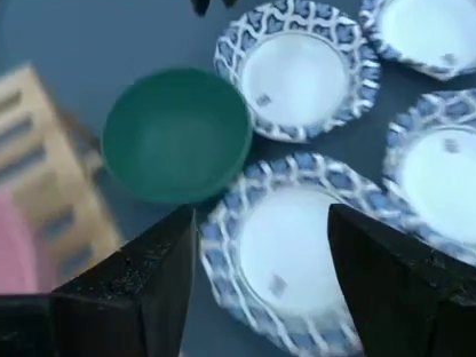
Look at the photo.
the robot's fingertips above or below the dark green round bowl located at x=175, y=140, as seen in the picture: below
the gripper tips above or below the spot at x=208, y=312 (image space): above
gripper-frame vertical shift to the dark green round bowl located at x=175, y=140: down 0.07 m
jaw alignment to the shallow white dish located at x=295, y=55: right 0.07 m; up 0.02 m
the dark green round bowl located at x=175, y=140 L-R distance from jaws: left 0.07 m
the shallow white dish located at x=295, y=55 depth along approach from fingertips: 0.39 m
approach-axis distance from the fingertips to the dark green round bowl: 0.30 m
